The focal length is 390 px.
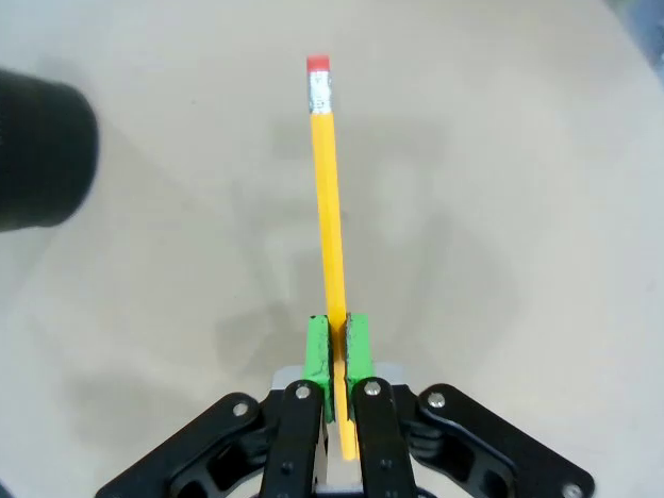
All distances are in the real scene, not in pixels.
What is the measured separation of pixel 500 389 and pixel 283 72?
0.652ft

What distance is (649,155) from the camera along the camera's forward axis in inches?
6.71

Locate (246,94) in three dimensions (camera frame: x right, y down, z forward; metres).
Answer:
(-0.040, -0.072, 0.166)

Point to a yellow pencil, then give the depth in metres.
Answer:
(329, 204), 0.120 metres

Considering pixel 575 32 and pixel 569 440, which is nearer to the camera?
pixel 575 32

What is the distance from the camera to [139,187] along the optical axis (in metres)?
0.173

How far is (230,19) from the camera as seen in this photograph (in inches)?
6.28

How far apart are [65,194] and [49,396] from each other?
14.0 centimetres

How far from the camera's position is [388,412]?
0.091m

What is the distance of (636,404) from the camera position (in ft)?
0.642

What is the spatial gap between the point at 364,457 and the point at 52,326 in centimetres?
20.3

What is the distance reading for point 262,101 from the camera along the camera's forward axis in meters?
0.167

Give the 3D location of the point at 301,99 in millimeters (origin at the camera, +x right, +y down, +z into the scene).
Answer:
(-14, -68, 167)

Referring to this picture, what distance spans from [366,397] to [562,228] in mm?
146

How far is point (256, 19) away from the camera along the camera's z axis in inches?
6.29

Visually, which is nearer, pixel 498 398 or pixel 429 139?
pixel 429 139

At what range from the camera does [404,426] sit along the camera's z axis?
0.310 ft
